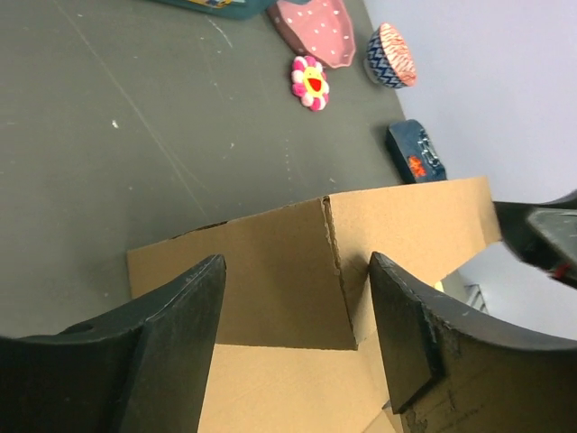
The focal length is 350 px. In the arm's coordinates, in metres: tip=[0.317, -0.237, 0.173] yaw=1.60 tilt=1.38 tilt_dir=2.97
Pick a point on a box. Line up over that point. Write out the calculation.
Box: pixel (297, 365)
Spot straight below the gripper: (295, 262)
Error right in the image ≈ 0.163 m
Error up in the image ≈ -0.036 m
Image right, in the arm's axes = (cos(yaw), sin(yaw)) = (cos(1.60), sin(1.60)) = (-0.029, 1.000)
Image up, in the arm's axes = (-sin(yaw), cos(yaw)) = (-1.000, -0.029)
Move = error right × image right + error up × image up = 0.163 × (-0.029, 1.000) + (-0.036) × (-1.000, -0.029) = (0.031, 0.164) m
Target = tip + move = (0.317, -0.237) + (0.031, 0.164) = (0.348, -0.073) m
Length of the move = √(0.031² + 0.164²) = 0.167 m
Lined up to begin with (within 0.02 m)? 0.167 ≥ 0.02, so no
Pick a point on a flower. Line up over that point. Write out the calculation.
Flower: pixel (309, 78)
Spot straight below the gripper: (295, 262)
Error right in the image ≈ 0.152 m
Error up in the image ≈ 0.305 m
Image right, in the arm's axes = (cos(yaw), sin(yaw)) = (cos(1.60), sin(1.60)) = (-0.029, 1.000)
Image up, in the arm's axes = (-sin(yaw), cos(yaw)) = (-1.000, -0.029)
Move = error right × image right + error up × image up = 0.152 × (-0.029, 1.000) + 0.305 × (-1.000, -0.029) = (-0.309, 0.143) m
Target = tip + move = (0.317, -0.237) + (-0.309, 0.143) = (0.008, -0.094) m
Length of the move = √((-0.309)² + 0.143²) = 0.340 m
Lined up to begin with (within 0.02 m)? 0.340 ≥ 0.02, so no
